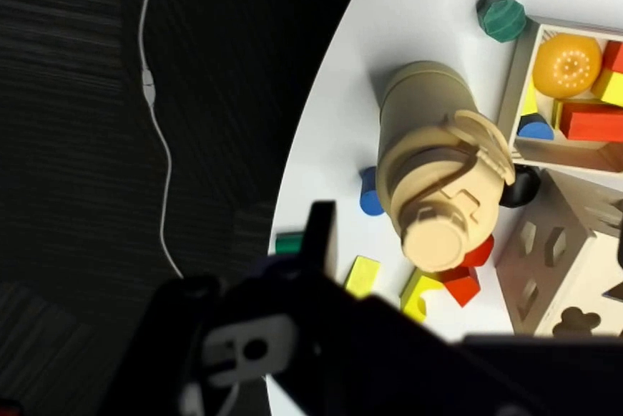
Turning the camera which way, left or right, would succeed in moving the lid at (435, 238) toward the centre of the frame?
right
Suppose a sheet of paper hides the photo's left half. Would most of the lid be hidden?
no
If this image were a map with north pointing up, which of the lid or the beige bottle at (445, 166) would lie further north?
the beige bottle
Scanning upward from the bottom edge of the image, which of the lid or the beige bottle at (445, 166) do you hit first?
the lid
